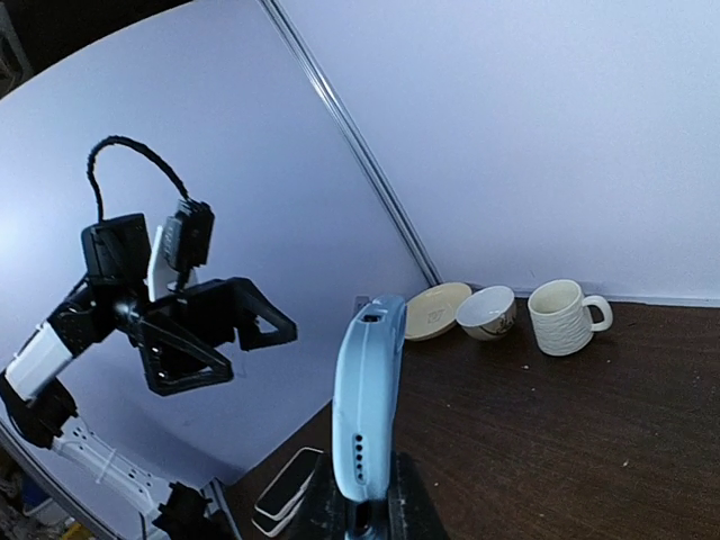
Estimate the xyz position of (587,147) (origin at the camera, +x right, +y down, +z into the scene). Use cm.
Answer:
(33.9, -18.2, 49.5)

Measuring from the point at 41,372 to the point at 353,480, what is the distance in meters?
0.46

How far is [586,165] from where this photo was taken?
51.4 cm

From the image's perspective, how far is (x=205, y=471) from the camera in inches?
27.18

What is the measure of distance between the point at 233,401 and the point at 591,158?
2.630 feet

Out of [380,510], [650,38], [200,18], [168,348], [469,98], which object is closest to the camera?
[380,510]

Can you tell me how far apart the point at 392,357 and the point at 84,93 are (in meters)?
0.83

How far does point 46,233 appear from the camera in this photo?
0.54 meters

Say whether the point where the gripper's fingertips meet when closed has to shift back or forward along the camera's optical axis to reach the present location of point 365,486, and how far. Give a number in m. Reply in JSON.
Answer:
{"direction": "back", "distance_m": 0.024}

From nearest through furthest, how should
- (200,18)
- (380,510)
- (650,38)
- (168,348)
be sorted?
1. (380,510)
2. (168,348)
3. (650,38)
4. (200,18)

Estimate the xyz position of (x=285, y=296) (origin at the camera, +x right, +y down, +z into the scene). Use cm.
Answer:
(-17.1, 6.2, 80.3)

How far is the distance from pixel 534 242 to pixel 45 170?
0.96 m

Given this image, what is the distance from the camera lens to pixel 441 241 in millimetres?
900

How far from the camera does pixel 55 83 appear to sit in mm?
530

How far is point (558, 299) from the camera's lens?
22.28 inches

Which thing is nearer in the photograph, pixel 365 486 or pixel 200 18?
pixel 365 486

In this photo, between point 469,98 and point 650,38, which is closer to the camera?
point 650,38

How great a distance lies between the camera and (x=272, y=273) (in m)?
0.79

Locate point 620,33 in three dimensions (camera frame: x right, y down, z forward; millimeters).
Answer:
(331, -304, 353)

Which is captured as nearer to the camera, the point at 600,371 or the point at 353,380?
the point at 353,380

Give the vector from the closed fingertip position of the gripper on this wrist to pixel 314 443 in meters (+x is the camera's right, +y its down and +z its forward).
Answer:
(-0.099, 0.283, 0.582)

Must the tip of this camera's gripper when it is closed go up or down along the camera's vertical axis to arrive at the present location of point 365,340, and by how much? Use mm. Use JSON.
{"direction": "up", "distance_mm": 39}

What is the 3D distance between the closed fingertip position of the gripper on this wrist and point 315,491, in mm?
28

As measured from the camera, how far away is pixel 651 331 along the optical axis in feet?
1.51

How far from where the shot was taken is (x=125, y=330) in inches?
13.15

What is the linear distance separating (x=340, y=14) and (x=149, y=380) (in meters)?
0.77

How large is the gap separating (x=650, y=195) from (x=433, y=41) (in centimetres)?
43.9
